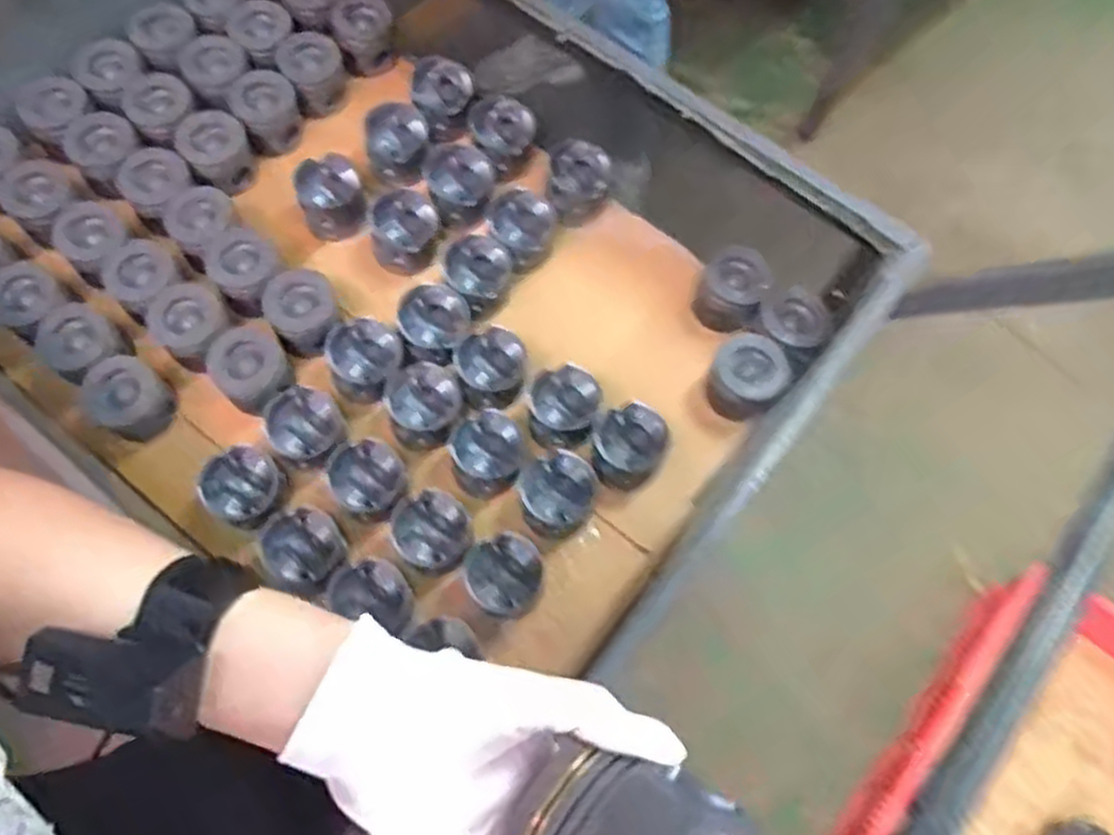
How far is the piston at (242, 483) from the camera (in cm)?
99.4
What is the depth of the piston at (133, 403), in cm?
103.6
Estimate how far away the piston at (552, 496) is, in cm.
101.3
